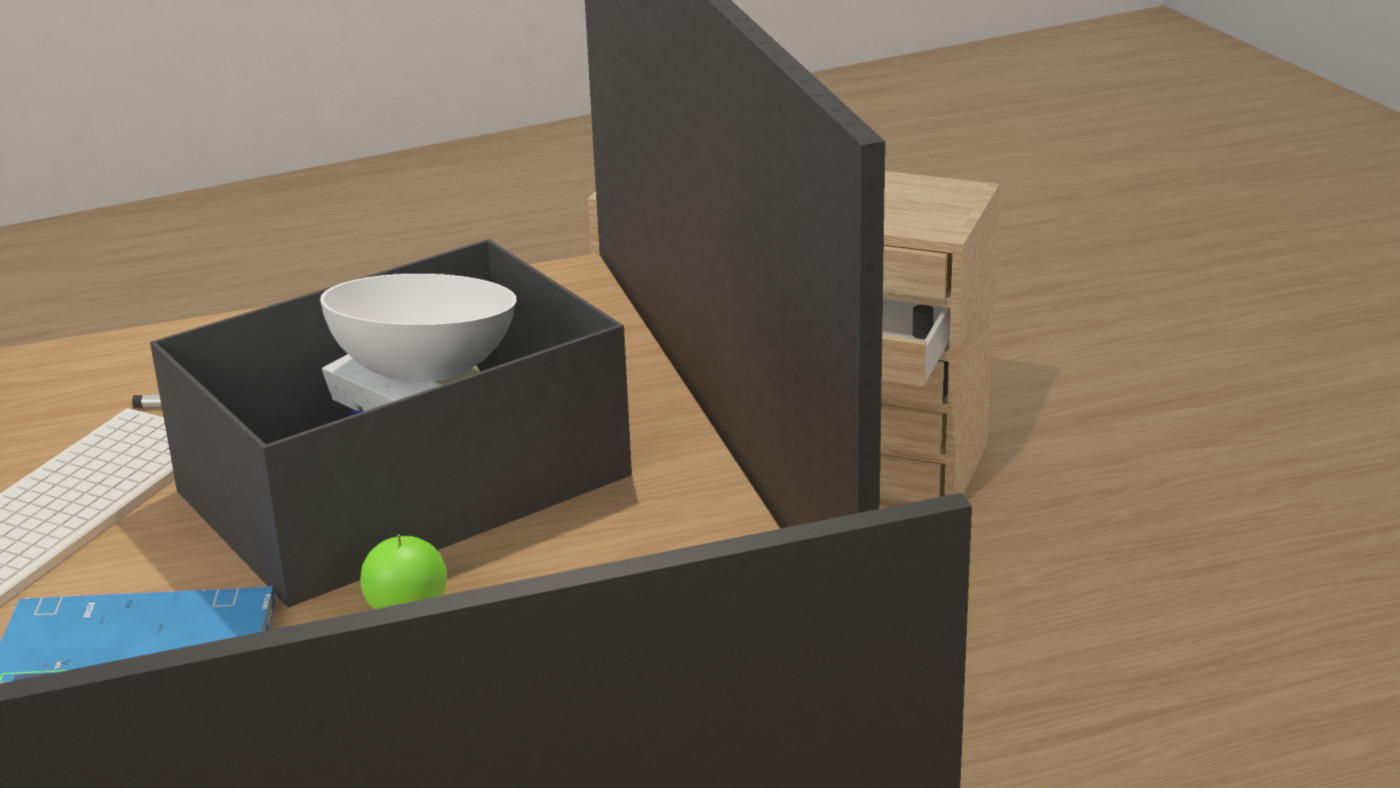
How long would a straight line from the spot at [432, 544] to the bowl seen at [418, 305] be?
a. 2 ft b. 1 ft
b
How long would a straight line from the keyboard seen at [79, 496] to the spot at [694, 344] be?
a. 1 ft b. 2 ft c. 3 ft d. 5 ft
b
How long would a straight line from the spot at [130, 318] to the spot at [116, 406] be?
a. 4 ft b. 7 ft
b
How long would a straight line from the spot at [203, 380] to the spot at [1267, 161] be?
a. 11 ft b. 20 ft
a
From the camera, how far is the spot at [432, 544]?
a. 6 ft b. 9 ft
a
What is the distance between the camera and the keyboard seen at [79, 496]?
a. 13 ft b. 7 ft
b
